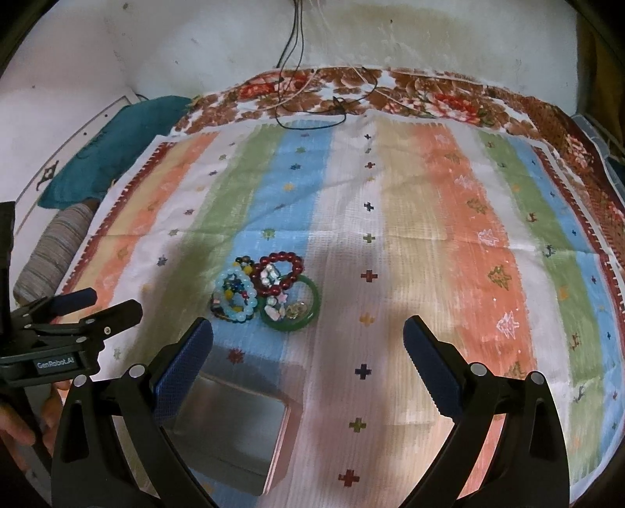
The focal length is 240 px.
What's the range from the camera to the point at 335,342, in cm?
about 24.0 cm
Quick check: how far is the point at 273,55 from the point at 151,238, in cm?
about 77.4 cm
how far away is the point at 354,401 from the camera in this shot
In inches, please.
about 7.9 in
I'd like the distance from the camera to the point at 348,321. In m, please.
about 0.252 m
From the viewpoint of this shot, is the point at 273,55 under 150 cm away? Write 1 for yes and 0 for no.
1
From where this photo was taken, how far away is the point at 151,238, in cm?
about 38.0 cm
